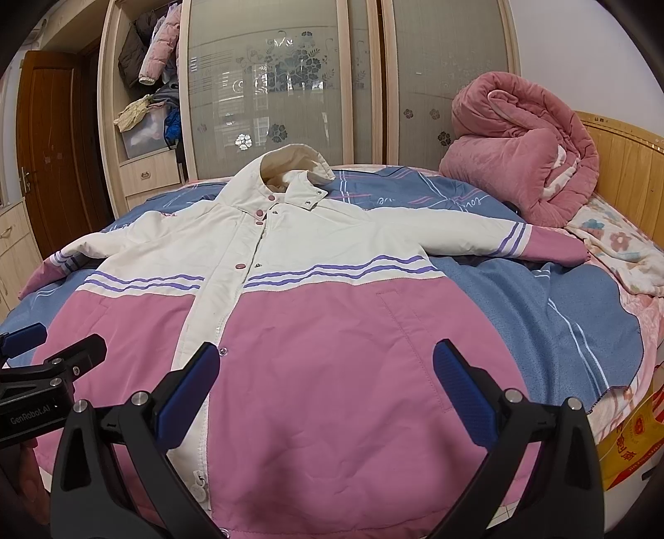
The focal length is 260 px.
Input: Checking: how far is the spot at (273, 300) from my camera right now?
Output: 26.5 centimetres
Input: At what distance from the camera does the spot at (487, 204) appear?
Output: 57.9 centimetres
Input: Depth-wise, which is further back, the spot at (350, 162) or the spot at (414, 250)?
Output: the spot at (350, 162)
